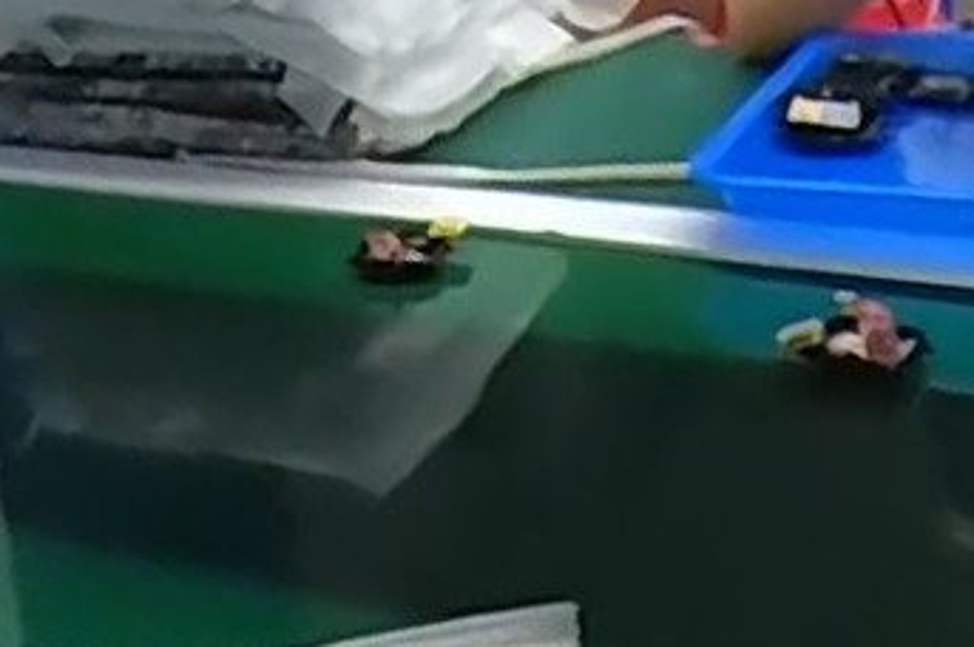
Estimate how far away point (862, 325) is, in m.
0.70
